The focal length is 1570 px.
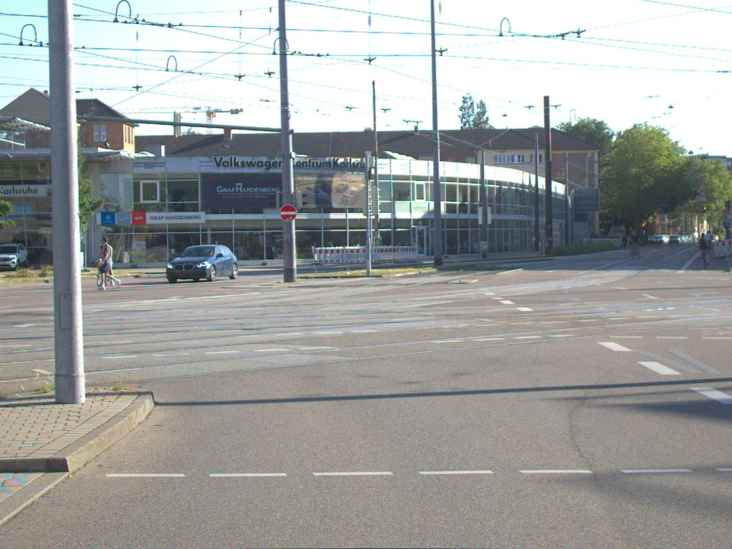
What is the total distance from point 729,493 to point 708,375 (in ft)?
27.7

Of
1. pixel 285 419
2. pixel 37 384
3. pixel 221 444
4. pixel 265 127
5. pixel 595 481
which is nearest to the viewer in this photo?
pixel 595 481

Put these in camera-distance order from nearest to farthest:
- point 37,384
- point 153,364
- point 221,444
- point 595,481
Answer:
point 595,481 < point 221,444 < point 37,384 < point 153,364

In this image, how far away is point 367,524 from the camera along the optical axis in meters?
8.76

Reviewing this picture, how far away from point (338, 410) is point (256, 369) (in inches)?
162

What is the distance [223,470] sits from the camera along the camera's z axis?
10.8 meters

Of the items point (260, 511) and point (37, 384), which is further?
point (37, 384)

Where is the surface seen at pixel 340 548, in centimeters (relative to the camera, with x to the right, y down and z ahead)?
(-13, 139, 801)

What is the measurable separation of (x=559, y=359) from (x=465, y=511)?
11052 millimetres

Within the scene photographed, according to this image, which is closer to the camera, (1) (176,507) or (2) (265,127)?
(1) (176,507)

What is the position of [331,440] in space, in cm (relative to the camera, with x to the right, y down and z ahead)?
(-28, 132, 1252)

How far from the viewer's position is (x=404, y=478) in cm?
1050

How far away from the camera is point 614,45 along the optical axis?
31939 mm

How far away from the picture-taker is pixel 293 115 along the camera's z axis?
5488cm

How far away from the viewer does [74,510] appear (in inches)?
359

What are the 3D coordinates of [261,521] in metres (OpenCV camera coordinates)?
(-0.59, 1.38, 8.81)

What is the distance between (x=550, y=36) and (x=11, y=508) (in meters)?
23.1

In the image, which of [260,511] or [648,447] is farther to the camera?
[648,447]

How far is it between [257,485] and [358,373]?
798 cm

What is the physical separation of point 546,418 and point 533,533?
5683mm

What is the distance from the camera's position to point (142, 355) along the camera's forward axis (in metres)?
20.9

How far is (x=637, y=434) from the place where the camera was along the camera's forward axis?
1312cm

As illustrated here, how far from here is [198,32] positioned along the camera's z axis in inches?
1100
